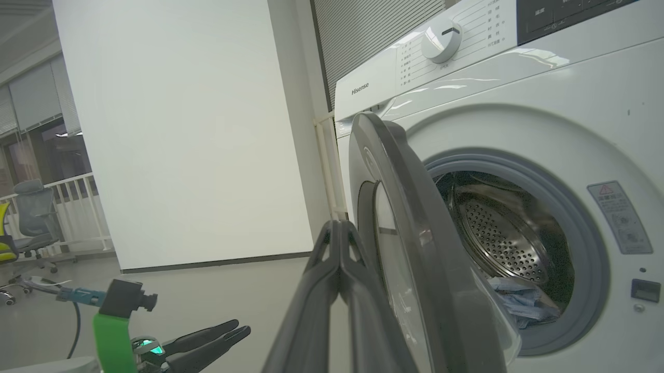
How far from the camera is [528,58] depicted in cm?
26.3

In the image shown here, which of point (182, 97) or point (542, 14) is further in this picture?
point (182, 97)

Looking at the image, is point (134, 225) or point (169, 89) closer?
point (169, 89)

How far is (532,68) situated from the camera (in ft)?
0.854

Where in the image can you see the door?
[415,232]

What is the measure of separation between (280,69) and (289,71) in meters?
0.103

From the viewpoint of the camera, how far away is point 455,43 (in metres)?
0.328

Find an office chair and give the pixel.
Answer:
(33, 217)

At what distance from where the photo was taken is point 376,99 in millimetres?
446

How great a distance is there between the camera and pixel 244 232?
5.456ft

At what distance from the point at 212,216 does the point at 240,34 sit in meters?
1.165

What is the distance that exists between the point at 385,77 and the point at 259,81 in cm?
126.6

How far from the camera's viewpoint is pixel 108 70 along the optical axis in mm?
1687

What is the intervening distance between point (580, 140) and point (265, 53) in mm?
1557

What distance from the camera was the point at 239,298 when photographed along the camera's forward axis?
4.067 ft

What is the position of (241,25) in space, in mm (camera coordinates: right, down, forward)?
(-531, -944, 1461)

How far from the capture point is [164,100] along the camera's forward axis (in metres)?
1.675

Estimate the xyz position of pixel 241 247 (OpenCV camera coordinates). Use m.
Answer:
(-0.600, 0.413, 1.680)

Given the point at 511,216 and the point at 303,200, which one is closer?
the point at 511,216
